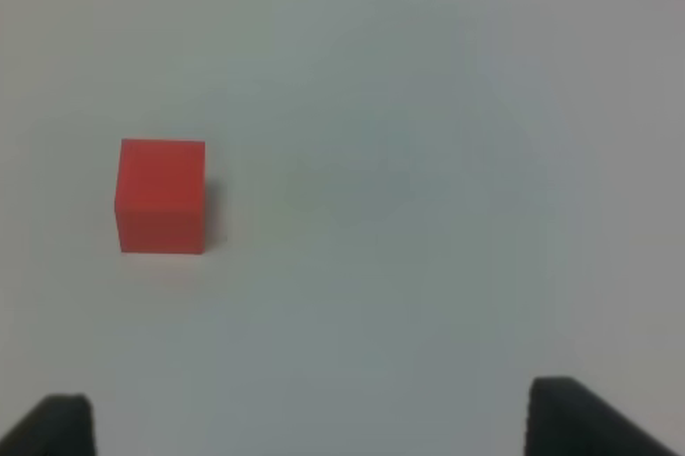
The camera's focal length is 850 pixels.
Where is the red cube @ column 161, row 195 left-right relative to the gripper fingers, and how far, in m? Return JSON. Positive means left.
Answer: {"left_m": 0.046}
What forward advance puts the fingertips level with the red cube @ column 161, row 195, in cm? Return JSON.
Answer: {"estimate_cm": 26.2}
